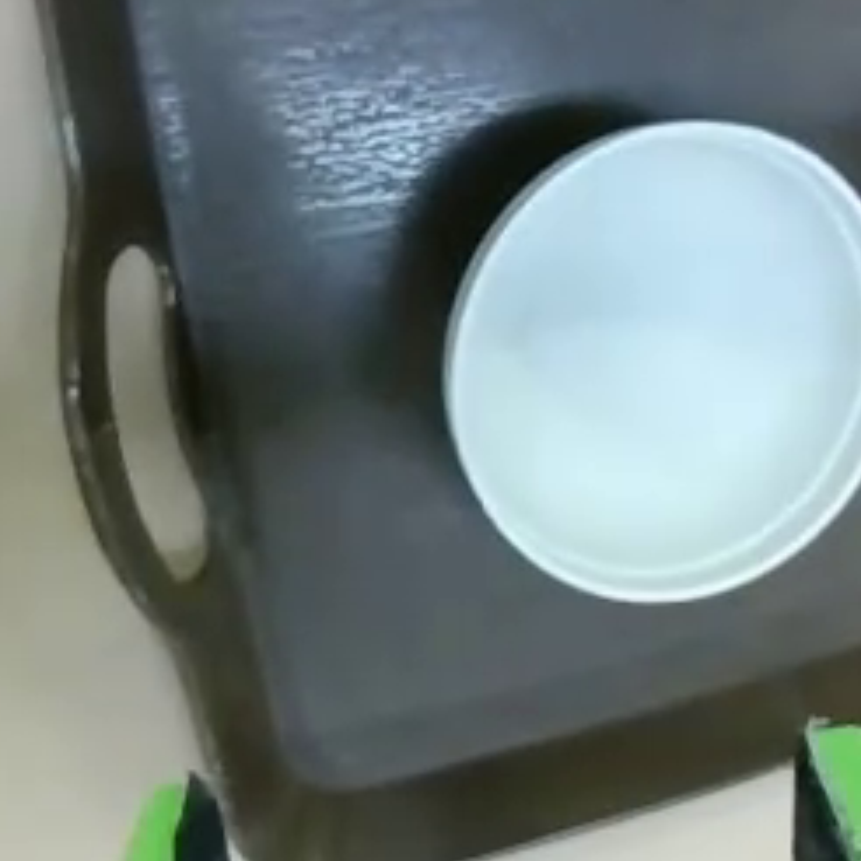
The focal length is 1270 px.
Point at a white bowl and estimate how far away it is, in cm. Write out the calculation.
Pixel: (673, 358)
Edge pixels: (673, 124), (673, 600)
Span in pixels = 600 - 124 = 476 px
Actual span ≈ 12.2 cm
Depth = focal length × actual span / span in pixels = 1270 × 12.2 / 476 = 32.6 cm
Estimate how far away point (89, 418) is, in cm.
31.5
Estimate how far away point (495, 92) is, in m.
0.322
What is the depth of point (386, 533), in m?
0.340
